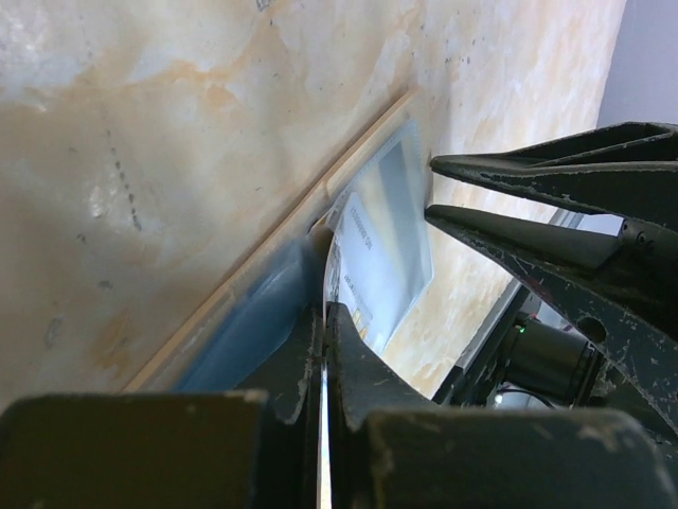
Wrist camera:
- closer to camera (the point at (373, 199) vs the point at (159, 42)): the point at (159, 42)
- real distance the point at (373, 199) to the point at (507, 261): 54 mm
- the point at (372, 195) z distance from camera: 163 mm
